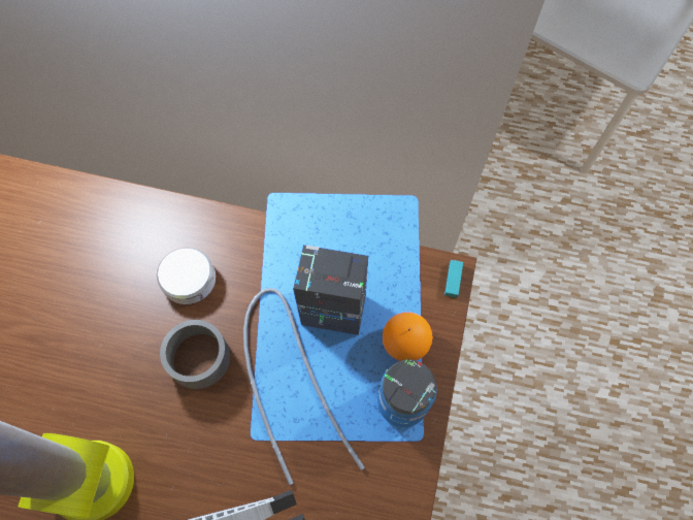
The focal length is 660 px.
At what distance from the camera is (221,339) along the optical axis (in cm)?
97.6

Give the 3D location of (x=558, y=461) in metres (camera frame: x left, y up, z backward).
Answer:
(-0.593, -0.565, -1.831)

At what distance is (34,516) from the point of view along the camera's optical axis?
36.65 inches

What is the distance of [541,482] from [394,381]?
113.5 cm

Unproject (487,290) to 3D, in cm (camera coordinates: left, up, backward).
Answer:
(-43.5, -9.4, -202.9)

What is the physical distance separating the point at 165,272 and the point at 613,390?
4.656 ft

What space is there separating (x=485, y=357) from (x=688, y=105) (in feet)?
3.960

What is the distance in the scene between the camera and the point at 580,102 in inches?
90.46

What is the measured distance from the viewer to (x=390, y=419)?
0.942 m

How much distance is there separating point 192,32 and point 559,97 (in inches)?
57.79

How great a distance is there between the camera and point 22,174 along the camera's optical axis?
1.137 meters

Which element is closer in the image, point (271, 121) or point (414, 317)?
point (414, 317)

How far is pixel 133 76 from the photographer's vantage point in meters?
1.473

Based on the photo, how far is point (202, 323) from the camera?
0.985m

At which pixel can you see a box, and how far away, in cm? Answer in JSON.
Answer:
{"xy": [331, 289], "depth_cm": 88.0}

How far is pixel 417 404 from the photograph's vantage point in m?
0.872

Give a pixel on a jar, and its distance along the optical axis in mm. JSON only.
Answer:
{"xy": [406, 393], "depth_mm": 878}

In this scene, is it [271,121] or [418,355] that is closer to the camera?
[418,355]
